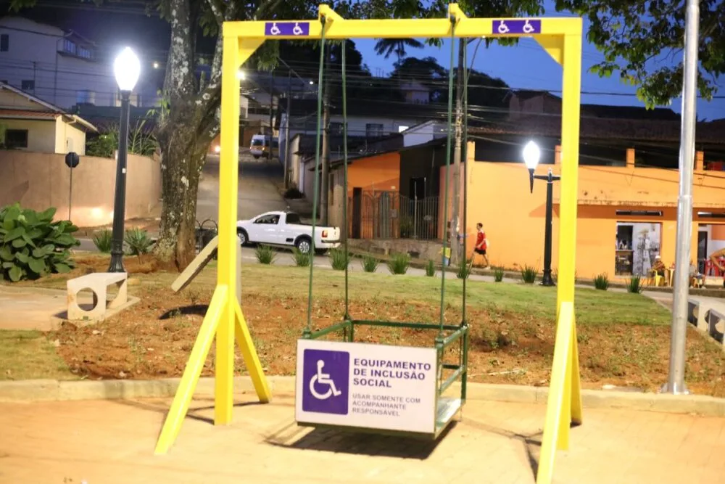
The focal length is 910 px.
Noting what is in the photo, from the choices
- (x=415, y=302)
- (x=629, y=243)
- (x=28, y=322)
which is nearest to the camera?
(x=28, y=322)

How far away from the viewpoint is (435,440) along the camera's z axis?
652 centimetres

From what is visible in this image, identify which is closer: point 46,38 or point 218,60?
point 218,60

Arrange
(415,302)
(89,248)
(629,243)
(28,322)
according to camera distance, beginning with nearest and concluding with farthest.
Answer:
1. (28,322)
2. (415,302)
3. (89,248)
4. (629,243)

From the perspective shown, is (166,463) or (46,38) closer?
(166,463)

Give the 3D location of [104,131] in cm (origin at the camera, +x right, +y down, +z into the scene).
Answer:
(-1392, -595, 4906)

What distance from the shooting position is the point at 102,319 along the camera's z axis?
10516 millimetres

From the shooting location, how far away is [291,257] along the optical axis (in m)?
30.7

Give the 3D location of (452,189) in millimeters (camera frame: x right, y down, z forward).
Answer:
(3433, -1986, 34562)

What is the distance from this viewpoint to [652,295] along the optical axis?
2448 centimetres

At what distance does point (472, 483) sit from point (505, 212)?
1201 inches

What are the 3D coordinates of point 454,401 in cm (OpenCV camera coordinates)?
(70, 120, 683)

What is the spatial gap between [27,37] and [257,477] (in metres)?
62.7

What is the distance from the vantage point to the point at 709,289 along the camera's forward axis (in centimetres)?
2759

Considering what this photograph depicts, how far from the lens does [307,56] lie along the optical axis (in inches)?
2844

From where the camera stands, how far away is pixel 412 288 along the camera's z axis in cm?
1539

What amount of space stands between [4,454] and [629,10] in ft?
43.3

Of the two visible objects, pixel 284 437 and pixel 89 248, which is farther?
pixel 89 248

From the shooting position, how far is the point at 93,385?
7.49 metres

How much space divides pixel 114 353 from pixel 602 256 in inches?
1155

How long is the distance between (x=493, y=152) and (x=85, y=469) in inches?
1381

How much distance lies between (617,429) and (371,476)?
7.81ft

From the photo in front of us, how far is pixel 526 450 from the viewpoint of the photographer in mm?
6340
